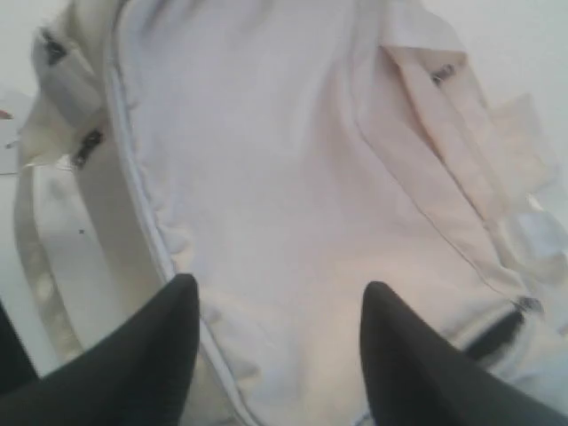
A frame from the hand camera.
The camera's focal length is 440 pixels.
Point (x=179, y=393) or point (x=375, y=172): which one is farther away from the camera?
Point (x=375, y=172) is further away.
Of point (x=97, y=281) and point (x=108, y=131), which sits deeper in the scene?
It would be point (x=97, y=281).
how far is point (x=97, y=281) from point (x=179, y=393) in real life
They're about 30.4 cm apart.
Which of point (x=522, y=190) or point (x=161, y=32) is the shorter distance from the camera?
Point (x=161, y=32) is nearer the lens.
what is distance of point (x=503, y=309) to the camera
Around 30.7 cm.
